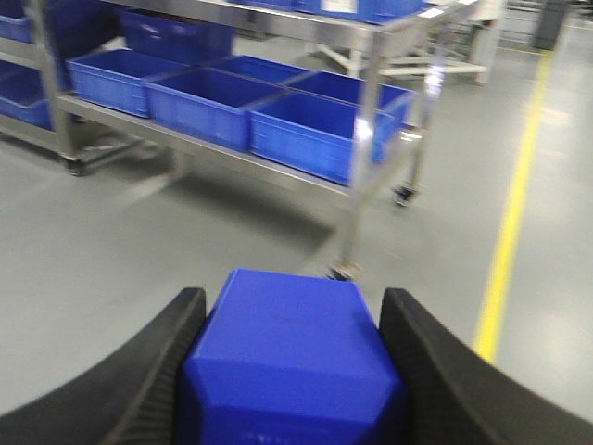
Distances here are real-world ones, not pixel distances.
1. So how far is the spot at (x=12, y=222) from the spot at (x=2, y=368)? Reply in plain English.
0.76 m
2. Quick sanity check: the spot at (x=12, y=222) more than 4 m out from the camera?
Nope.
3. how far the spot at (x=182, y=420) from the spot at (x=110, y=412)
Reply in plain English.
It comes to 0.03 m.
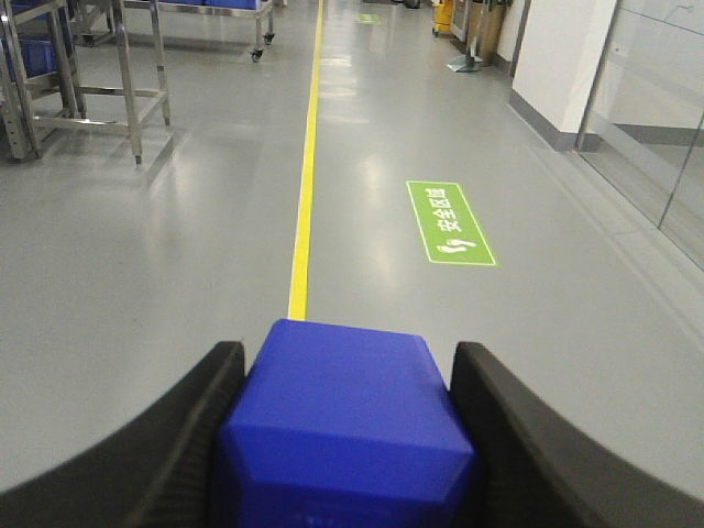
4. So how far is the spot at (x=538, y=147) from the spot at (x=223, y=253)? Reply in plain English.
2.12 m
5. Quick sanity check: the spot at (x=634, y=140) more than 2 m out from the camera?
Yep.
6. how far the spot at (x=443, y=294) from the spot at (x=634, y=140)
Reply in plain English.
It comes to 1.51 m.
